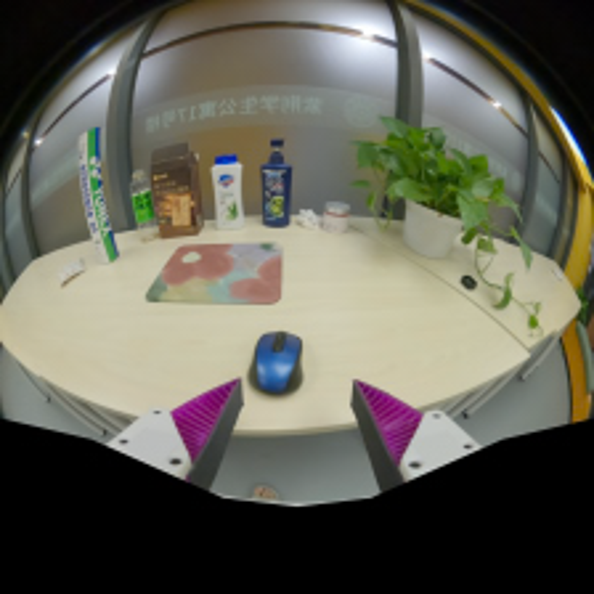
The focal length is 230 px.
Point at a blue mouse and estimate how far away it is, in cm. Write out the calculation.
Position in the image: (274, 367)
Endpoints: (253, 363), (300, 363)
Span in the image = 300 - 253 = 47 px
Real span ≈ 5.3 cm
Distance = focal length × real span / span in the image = 230 × 5.3 / 47 = 25.9 cm
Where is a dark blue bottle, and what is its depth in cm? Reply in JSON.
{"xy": [277, 173], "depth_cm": 50.7}
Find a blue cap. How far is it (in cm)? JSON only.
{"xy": [224, 160], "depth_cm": 47.2}
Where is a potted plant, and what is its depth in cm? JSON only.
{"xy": [449, 192], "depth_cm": 38.4}
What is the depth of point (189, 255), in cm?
47.7
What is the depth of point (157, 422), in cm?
8.2
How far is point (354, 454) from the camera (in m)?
0.789
